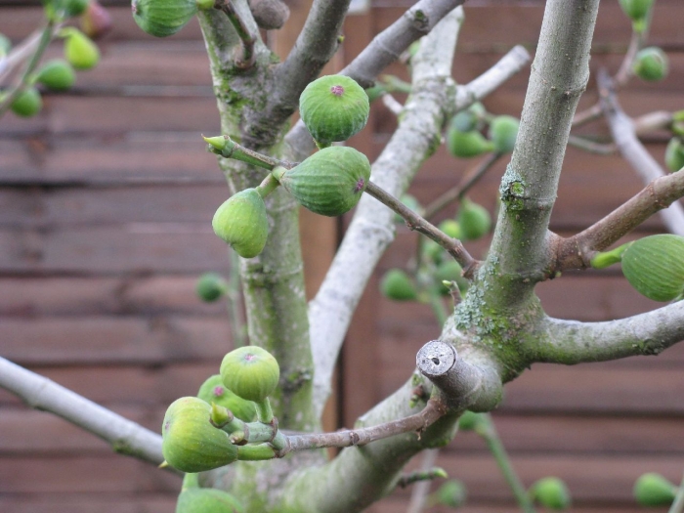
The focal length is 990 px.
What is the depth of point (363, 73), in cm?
56.2
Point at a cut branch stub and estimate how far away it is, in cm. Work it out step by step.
Position in the image: (459, 377)
Edges: (418, 351), (498, 403)
Apparent size = √((498 − 418)² + (403 − 351)²) = 95 px
Physical size ≈ 4.3 cm
Depth = focal length × physical size / apparent size = 990 × 4.3 / 95 = 44.8 cm
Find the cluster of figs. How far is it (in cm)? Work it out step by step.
Position in the image: (311, 175)
Edges: (235, 249), (367, 97)
Apparent size = √((367 − 235)² + (249 − 97)²) = 201 px
Physical size ≈ 8.6 cm
Depth = focal length × physical size / apparent size = 990 × 8.6 / 201 = 42.4 cm
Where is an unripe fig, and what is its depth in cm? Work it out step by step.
Position in the image: (328, 180)
Edges: (282, 186), (369, 172)
Apparent size = √((369 − 282)² + (186 − 172)²) = 88 px
Physical size ≈ 3.7 cm
Depth = focal length × physical size / apparent size = 990 × 3.7 / 88 = 41.6 cm
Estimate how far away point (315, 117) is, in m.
0.425
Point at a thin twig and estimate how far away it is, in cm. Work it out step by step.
Position in the image: (426, 229)
Edges: (367, 184), (476, 268)
Apparent size = √((476 − 367)² + (268 − 184)²) = 138 px
Physical size ≈ 6.2 cm
Depth = focal length × physical size / apparent size = 990 × 6.2 / 138 = 44.5 cm
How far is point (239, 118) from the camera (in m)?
0.539
